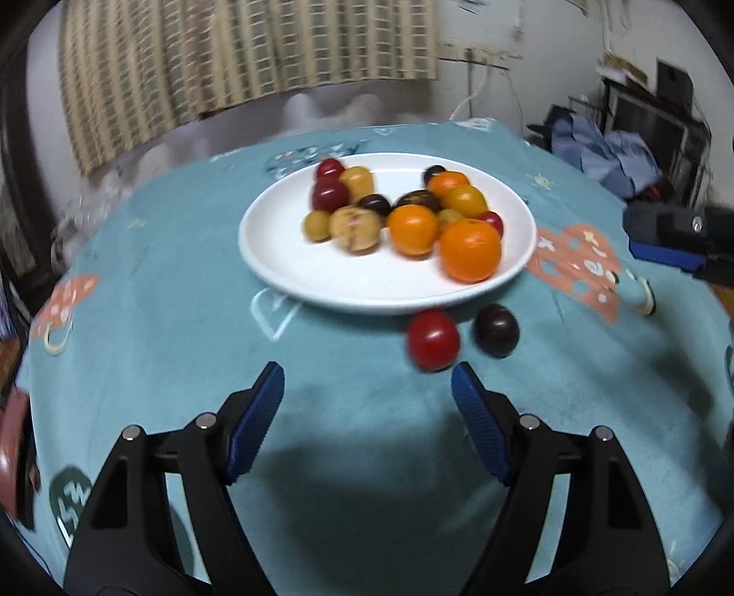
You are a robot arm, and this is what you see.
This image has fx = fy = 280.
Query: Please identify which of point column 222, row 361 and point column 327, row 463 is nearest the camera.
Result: Point column 327, row 463.
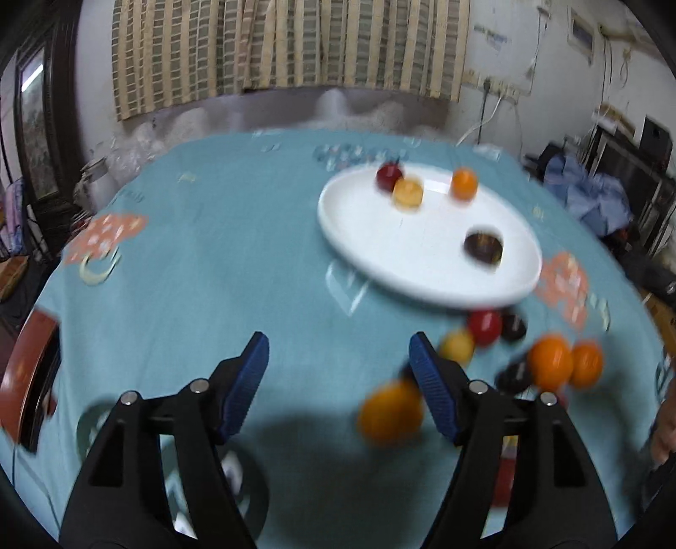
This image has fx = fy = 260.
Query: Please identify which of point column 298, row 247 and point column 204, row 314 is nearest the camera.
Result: Point column 204, row 314.
